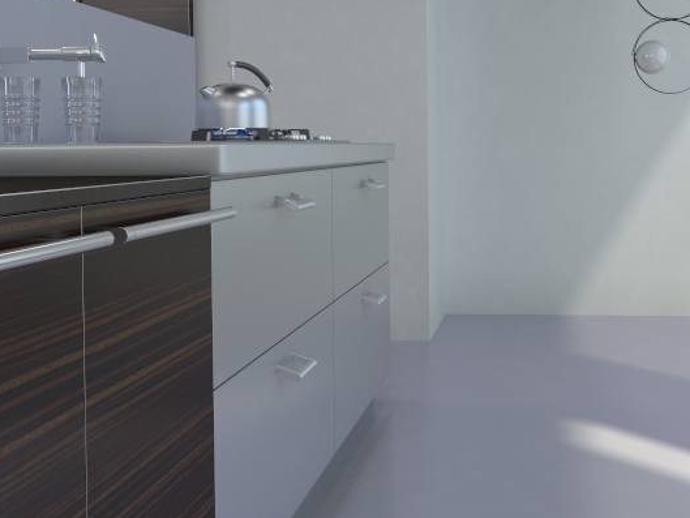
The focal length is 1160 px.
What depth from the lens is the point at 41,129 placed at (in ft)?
9.63

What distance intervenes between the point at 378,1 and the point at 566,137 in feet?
4.51

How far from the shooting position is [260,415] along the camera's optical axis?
230 centimetres

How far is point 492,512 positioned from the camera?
287cm

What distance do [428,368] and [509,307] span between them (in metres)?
1.54

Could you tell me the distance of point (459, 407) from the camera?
4003mm

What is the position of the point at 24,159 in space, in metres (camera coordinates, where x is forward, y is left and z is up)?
(2.00, 0.55, 0.17)

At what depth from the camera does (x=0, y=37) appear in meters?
2.71

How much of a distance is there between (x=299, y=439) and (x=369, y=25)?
9.85 ft

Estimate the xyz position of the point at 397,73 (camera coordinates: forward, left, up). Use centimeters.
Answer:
(526, -24, 85)

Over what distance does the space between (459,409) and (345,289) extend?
0.95 meters

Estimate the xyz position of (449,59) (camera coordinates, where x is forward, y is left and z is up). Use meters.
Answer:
(6.06, -0.55, 1.06)

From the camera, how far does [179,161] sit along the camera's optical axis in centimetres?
195

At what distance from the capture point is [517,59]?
600cm

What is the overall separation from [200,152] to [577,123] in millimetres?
4327

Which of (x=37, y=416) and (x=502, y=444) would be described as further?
(x=502, y=444)

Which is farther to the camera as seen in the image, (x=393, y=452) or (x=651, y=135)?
(x=651, y=135)

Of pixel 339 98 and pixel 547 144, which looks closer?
pixel 339 98

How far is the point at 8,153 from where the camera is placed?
6.57 ft

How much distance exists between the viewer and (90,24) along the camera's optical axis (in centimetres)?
323

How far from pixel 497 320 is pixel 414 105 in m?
1.32

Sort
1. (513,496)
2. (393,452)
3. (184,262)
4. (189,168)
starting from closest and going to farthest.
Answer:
(184,262) → (189,168) → (513,496) → (393,452)

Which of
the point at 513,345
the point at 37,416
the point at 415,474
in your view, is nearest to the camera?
the point at 37,416
